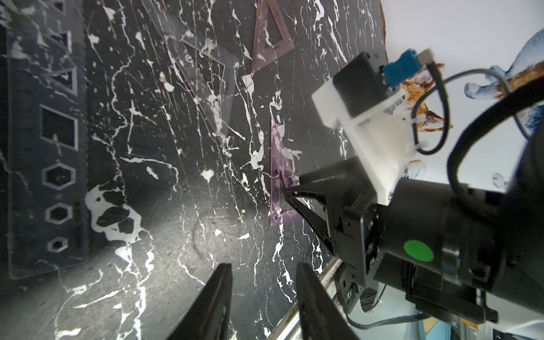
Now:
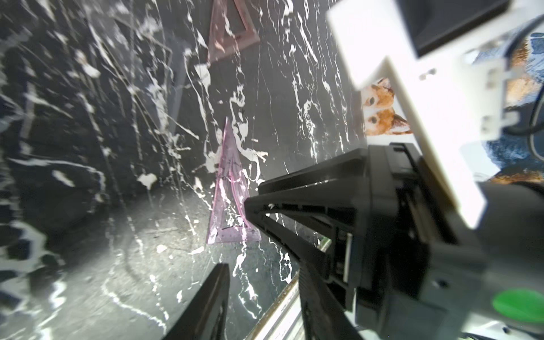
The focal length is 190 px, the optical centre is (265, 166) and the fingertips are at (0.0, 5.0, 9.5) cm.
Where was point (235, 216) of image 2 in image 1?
[275, 209]
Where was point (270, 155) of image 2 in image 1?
[304, 153]
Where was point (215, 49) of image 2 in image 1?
[257, 59]
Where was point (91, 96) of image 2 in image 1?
[169, 107]
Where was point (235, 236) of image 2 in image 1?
[273, 225]
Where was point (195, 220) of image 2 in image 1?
[243, 210]
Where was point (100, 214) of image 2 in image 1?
[175, 201]
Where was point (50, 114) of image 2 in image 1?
[143, 122]
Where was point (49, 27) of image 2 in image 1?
[141, 55]
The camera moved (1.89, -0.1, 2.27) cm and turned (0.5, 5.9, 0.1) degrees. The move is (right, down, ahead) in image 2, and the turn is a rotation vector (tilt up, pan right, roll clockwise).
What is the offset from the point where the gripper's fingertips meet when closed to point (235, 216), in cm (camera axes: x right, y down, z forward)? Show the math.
Same point in image 1: (275, 209)
Lens distortion: small
With the camera's turn undone = (275, 209) rotated by (-0.5, -5.9, -0.1) degrees = (255, 211)
Disparity in x = 255 − 235 = 20 px
Pixels from centre = 255 − 265 = -10 px
Depth = (focal length × move right − pixels from centre × move ahead) / disparity = (190 × 1.89 − (-10) × 2.27) / 20 = (359.1 − (-22.7)) / 20 = 381.8 / 20 = 19.1 cm
Right of the camera ≈ -3.0 cm
Down from the camera ≈ 4.7 cm
Offset = (right, down, depth) − fingertips = (-3.0, 4.7, 19.1) − (0.0, 5.0, 9.5) = (-3.0, -0.3, 9.6) cm
Between the fingers? no
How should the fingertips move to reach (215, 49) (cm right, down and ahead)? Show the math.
Same point in image 1: (257, 59)
Lens distortion: small
With the camera's turn undone = (257, 59) rotated by (-0.5, -5.9, -0.1) degrees = (237, 60)
Disparity in x = 237 − 215 = 22 px
Pixels from centre = 237 − 265 = -28 px
Depth = (focal length × move right − pixels from centre × move ahead) / disparity = (190 × 1.89 − (-28) × 2.27) / 22 = (359.1 − (-63.56)) / 22 = 422.66 / 22 = 19.2 cm
Right of the camera ≈ -5.1 cm
Down from the camera ≈ -11.1 cm
Offset = (right, down, depth) − fingertips = (-5.1, -11.1, 19.2) − (0.0, 5.0, 9.5) = (-5.1, -16.1, 9.7) cm
Between the fingers? no
